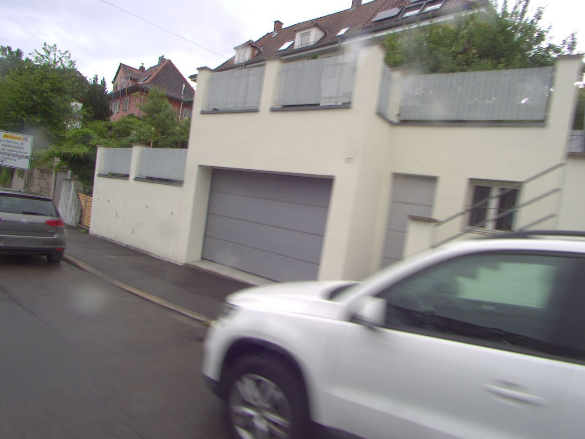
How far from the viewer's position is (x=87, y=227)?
46.8 feet

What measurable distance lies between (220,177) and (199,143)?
0.92 meters

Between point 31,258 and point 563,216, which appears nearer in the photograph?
point 563,216

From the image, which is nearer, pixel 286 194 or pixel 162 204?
pixel 286 194

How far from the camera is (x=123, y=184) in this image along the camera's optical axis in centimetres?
1187

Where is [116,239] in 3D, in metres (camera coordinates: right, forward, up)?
(-5.47, 12.05, -0.62)

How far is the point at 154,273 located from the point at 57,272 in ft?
5.66

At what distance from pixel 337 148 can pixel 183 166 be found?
477cm

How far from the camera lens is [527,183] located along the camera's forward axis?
601 cm

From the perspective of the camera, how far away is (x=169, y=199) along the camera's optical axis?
1009 cm

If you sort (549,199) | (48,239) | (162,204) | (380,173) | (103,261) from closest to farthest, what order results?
(549,199) → (380,173) → (48,239) → (103,261) → (162,204)

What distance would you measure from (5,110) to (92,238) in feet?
80.7

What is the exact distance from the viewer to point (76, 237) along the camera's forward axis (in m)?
12.4

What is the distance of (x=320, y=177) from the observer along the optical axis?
300 inches

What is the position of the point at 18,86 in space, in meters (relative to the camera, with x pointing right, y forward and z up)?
(-20.34, 29.41, 9.49)

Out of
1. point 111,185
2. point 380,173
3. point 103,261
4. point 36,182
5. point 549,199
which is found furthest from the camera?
point 36,182

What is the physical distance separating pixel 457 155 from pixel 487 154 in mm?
505

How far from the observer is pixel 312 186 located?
774 cm

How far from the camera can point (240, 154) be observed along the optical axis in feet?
27.7

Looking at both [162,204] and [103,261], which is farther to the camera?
[162,204]

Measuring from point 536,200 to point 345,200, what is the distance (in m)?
2.92

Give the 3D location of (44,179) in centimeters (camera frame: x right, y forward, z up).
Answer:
(-1489, 2357, 233)

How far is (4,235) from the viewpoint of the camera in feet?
24.3
